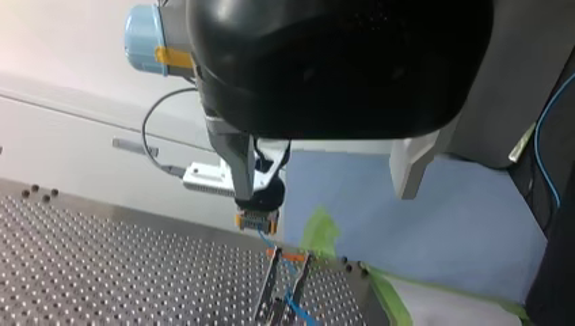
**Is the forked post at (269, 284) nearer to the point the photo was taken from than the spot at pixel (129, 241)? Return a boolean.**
true

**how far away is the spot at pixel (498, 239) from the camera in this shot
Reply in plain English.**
The range from the camera to the spot at pixel (498, 239) is 100.4cm.

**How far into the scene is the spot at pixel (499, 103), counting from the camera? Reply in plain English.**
From the lens, the spot at pixel (499, 103) is about 120.7cm away.

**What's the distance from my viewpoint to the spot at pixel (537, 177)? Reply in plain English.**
Looking through the camera, the spot at pixel (537, 177) is about 110.7cm away.

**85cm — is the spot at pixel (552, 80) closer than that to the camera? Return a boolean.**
false

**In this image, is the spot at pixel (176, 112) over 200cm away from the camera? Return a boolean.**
false

